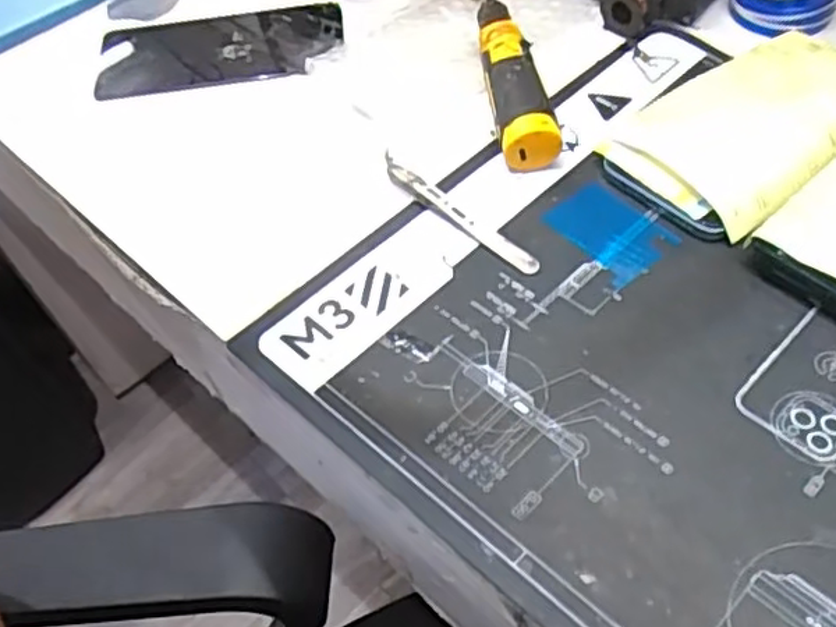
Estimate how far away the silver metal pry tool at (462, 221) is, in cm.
41.3
